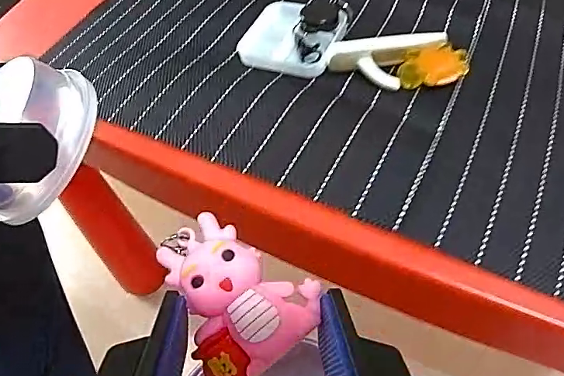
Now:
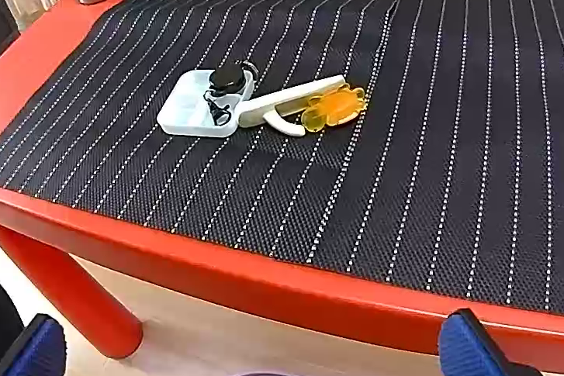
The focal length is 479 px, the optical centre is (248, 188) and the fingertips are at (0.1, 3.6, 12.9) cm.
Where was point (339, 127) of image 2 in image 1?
[437, 88]
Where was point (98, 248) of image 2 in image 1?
[152, 177]
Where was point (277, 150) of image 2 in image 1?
[367, 101]
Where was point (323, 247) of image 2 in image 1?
[411, 215]
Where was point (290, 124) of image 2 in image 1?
[385, 75]
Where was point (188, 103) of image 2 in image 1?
[273, 35]
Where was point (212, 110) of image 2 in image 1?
[299, 46]
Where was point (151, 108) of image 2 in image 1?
[230, 35]
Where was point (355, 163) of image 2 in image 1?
[451, 129]
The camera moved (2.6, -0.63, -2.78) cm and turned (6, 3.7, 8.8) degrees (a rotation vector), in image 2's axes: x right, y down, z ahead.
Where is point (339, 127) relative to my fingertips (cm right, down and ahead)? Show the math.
Match in image 1: (437, 88)
Lens distortion: too large to triangulate
Depth by eye ≈ 29.4 cm
Right of the camera = (x − centre x) × depth ÷ focal length = (339 − 248) × 29.4 ÷ 479 = 5.6 cm
Down from the camera = (y − centre y) × depth ÷ focal length = (127 − 188) × 29.4 ÷ 479 = -3.7 cm
Offset = (right, down, depth) − fingertips = (5.6, -3.7, 29.4) − (0.1, 3.6, 12.9) = (5.5, -7.3, 16.5) cm
Between the fingers? no
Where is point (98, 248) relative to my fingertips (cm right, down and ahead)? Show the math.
Match in image 1: (152, 177)
Lens distortion: too large to triangulate
Depth by eye ≈ 29.3 cm
Right of the camera ≈ -9.5 cm
Down from the camera ≈ 3.8 cm
Offset = (right, down, depth) − fingertips = (-9.5, 3.8, 29.3) − (0.1, 3.6, 12.9) = (-9.6, 0.2, 16.4) cm
Between the fingers? no
